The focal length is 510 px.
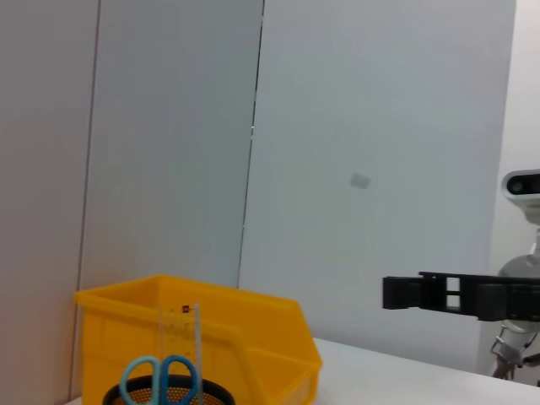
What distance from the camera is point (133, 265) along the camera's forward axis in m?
0.622

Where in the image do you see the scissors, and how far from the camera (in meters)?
[156, 375], 0.346 meters

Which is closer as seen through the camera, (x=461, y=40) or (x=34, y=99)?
(x=34, y=99)

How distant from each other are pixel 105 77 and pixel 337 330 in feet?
1.802

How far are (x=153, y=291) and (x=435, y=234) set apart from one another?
0.447 meters

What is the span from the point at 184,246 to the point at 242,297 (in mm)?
179

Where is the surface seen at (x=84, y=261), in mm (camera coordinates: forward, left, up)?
(543, 188, -60)

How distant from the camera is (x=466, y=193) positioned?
2.592 feet

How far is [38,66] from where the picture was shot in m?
0.461

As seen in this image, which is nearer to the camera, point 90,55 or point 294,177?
point 90,55

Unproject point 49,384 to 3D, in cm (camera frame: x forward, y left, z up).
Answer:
(51.7, 21.4, -17.9)

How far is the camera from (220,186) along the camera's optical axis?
0.811m

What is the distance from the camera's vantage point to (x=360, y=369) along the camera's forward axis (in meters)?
0.719

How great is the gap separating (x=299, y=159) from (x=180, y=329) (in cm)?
47.6

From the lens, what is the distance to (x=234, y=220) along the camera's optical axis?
876mm

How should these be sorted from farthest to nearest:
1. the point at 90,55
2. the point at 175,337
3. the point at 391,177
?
the point at 391,177
the point at 90,55
the point at 175,337

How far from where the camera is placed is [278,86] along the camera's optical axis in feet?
2.895

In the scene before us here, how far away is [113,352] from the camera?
497 millimetres

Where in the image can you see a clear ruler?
[192, 337]
